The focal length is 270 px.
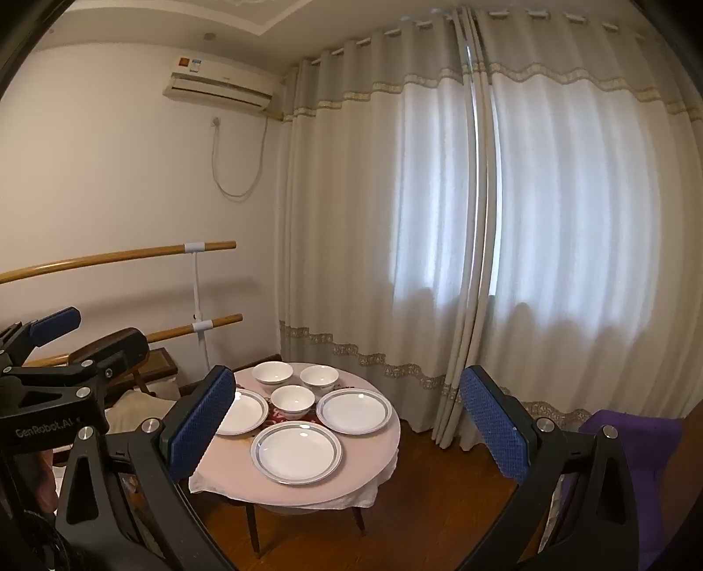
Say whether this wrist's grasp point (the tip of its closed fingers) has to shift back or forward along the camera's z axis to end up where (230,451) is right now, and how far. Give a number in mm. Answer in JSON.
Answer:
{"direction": "forward", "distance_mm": 402}

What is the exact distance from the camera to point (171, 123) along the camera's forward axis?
132.2 cm

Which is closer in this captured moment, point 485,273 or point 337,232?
point 485,273

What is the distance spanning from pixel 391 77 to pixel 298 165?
0.880m

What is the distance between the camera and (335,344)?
1781 mm

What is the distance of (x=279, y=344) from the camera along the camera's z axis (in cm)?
232.3

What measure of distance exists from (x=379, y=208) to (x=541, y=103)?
106.9cm

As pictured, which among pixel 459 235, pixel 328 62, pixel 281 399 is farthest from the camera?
pixel 328 62

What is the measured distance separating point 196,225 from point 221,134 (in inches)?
27.91

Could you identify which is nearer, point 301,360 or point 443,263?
point 443,263

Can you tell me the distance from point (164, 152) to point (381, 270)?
5.296ft

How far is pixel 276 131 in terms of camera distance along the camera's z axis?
1991mm

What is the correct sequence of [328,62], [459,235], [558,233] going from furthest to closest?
1. [328,62]
2. [459,235]
3. [558,233]

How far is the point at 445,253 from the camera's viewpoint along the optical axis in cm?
123.7

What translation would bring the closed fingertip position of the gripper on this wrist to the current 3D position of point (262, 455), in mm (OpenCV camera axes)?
(-193, 350, 402)

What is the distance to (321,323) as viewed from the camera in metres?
1.864

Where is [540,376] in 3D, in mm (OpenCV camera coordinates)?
(925, 411, 998)

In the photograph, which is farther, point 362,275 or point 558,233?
point 362,275

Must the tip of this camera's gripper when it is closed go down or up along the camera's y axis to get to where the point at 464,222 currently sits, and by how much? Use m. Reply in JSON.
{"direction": "up", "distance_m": 0.349}

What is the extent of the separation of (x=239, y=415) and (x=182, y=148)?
173.4cm

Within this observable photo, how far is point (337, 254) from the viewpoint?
168.5 cm

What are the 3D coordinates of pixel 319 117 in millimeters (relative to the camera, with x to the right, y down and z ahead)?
(-169, -1178, 1598)

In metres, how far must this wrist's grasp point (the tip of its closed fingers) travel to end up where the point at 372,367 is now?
1.586

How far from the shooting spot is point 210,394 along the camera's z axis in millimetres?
88

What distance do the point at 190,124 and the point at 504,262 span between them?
209.1 cm

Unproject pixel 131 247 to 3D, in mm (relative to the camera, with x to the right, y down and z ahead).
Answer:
(-1320, -258, 1306)

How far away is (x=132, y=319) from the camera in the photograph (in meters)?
1.352
